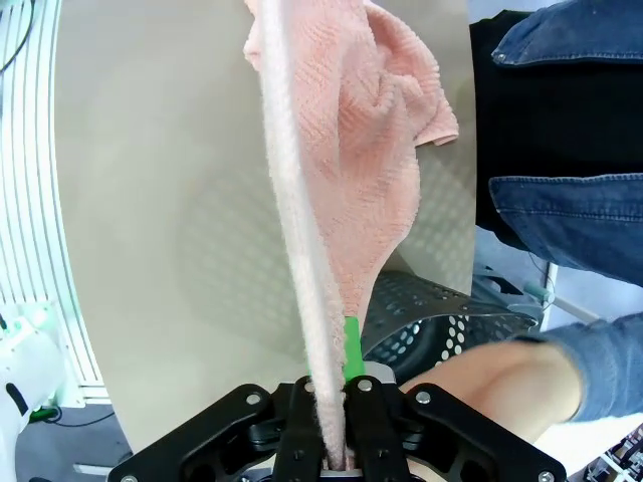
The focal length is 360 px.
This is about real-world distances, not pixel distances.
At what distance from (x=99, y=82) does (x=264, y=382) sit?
0.483 meters

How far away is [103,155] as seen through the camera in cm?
39.9

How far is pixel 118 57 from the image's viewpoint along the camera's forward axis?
37.2 cm

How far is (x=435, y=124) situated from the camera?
1.487 ft

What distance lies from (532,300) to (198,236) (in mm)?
1488

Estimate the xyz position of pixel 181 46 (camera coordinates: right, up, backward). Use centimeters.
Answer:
(-17.7, 25.3, -38.8)

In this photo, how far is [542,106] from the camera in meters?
0.369

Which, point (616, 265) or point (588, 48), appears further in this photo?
point (616, 265)

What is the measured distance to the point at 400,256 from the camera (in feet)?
1.691

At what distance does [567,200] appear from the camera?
354 millimetres

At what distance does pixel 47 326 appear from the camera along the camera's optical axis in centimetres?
54.6

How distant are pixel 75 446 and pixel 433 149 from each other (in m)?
2.149

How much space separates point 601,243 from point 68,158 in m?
0.663

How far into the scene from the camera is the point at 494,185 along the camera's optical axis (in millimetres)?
469

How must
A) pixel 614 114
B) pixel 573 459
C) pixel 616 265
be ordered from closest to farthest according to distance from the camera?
pixel 614 114 → pixel 616 265 → pixel 573 459

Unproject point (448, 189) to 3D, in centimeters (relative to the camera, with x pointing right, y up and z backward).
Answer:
(18.5, 8.4, -50.6)

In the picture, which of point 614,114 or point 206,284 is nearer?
point 614,114

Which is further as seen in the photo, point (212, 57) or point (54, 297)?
point (54, 297)

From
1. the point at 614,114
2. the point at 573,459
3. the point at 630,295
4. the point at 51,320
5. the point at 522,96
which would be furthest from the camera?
the point at 630,295

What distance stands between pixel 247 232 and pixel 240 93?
177 mm

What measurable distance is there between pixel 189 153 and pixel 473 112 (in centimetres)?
40.5

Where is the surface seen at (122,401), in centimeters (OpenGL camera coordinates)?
(-31.5, -24.3, -47.9)

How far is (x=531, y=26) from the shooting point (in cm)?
36.5
